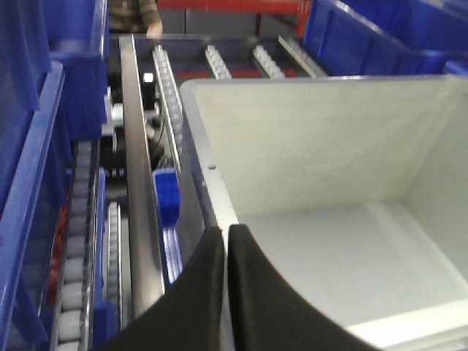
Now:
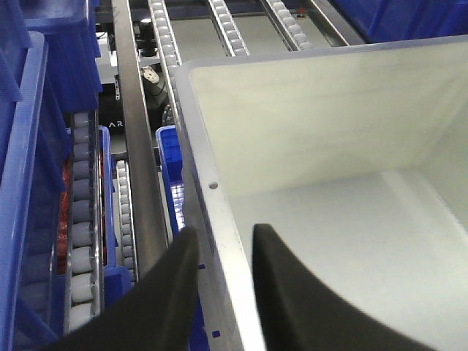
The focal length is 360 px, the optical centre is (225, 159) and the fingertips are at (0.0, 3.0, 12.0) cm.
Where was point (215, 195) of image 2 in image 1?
[214, 174]
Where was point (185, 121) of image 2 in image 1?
[188, 120]
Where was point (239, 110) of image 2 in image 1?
[234, 127]
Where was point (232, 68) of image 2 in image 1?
[230, 87]
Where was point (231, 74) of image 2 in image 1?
[229, 92]
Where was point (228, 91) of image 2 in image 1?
[225, 108]
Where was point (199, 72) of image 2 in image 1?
[201, 89]
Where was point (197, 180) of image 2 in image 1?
[197, 169]
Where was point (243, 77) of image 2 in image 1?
[240, 96]
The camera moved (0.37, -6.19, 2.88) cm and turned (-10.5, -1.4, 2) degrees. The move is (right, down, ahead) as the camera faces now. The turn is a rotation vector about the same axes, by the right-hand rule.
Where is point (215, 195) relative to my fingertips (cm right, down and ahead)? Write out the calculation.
Match in image 1: (214, 174)
Lens distortion: small
Corrected for the turn = (214, 174) rotated by (10.5, 1.4, -2) degrees = (222, 108)
Disparity in y = 108 - 195 = -87 px
Pixels from centre = 108 - 159 = -51 px
Depth = (focal length · move down - pixels from centre · move ahead) / disparity = (360 · (-6.19) - (-51) · 2.88) / (-87) = (-2228.4 - (-146.88)) / (-87) = -2081.52 / (-87) = 23.9 cm
Right of the camera = (x - centre x) · depth / focal length = (215 - 225) · 23.9 / 360 = -0.7 cm
Down from the camera = (y - centre y) · depth / focal length = (195 - 159) · 23.9 / 360 = 2.4 cm
From the fingertips = (right, down, depth) - fingertips = (-0.7, 2.4, 23.9) - (0.0, 3.0, 12.0) = (-0.7, -0.6, 11.9) cm
Between the fingers? no
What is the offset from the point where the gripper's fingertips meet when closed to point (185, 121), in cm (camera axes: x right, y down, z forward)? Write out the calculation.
Match in image 1: (188, 120)
Lens distortion: small
Corrected for the turn = (188, 120) rotated by (10.5, 1.4, -2) degrees = (193, 53)
Disparity in y = 53 - 121 = -68 px
Pixels from centre = 53 - 159 = -106 px
Depth = (focal length · move down - pixels from centre · move ahead) / disparity = (360 · (-6.19) - (-106) · 2.88) / (-68) = (-2228.4 - (-305.28)) / (-68) = -1923.12 / (-68) = 28.3 cm
Right of the camera = (x - centre x) · depth / focal length = (185 - 225) · 28.3 / 360 = -3.1 cm
Down from the camera = (y - centre y) · depth / focal length = (121 - 159) · 28.3 / 360 = -3.0 cm
From the fingertips = (right, down, depth) - fingertips = (-3.1, -3.0, 28.3) - (0.0, 3.0, 12.0) = (-3.1, -6.0, 16.3) cm
Between the fingers? no
